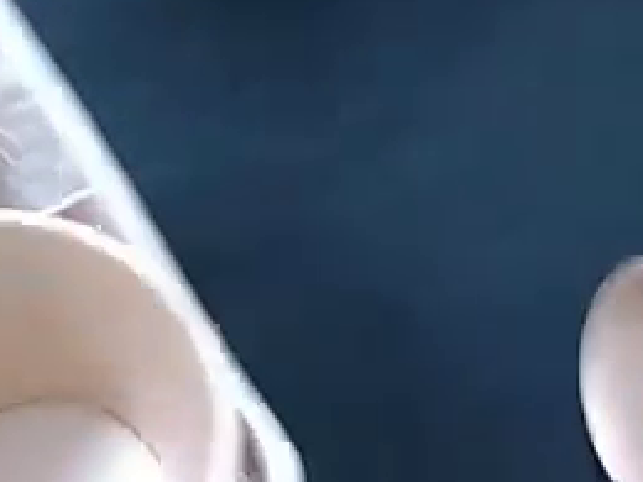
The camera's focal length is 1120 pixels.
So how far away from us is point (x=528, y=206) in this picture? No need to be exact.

~37 cm

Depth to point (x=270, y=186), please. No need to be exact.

~36 cm

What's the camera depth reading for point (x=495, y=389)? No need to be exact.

~36 cm

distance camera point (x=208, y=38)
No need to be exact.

~37 cm

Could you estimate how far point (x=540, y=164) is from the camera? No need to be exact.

~38 cm

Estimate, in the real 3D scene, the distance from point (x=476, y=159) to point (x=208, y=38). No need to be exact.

~9 cm

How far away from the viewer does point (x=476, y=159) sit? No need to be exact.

~37 cm

